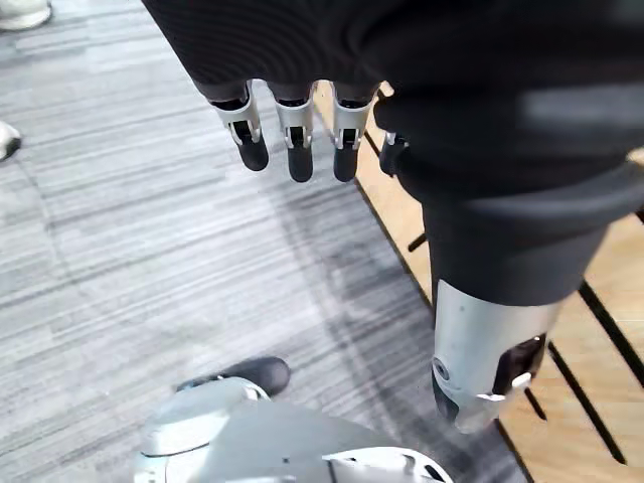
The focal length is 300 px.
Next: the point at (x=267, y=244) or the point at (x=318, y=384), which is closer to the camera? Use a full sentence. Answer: Between the point at (x=267, y=244) and the point at (x=318, y=384), the one more in the foreground is the point at (x=318, y=384).
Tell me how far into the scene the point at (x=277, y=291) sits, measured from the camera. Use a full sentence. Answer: The camera is separated from the point at (x=277, y=291) by 63 cm.
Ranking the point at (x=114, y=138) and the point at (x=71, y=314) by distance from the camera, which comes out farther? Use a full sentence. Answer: In terms of distance to the camera, between the point at (x=114, y=138) and the point at (x=71, y=314) the larger belongs to the point at (x=114, y=138).
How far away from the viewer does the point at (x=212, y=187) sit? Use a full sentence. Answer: The estimated depth of the point at (x=212, y=187) from the camera is 70 cm.
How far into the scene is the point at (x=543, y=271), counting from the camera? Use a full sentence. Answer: Relative to the camera, the point at (x=543, y=271) sits at a depth of 6 cm.
